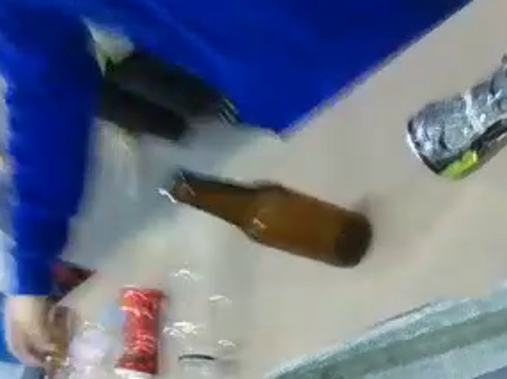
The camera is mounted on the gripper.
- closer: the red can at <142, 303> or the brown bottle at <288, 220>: The brown bottle
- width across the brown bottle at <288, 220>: 1.9 inches
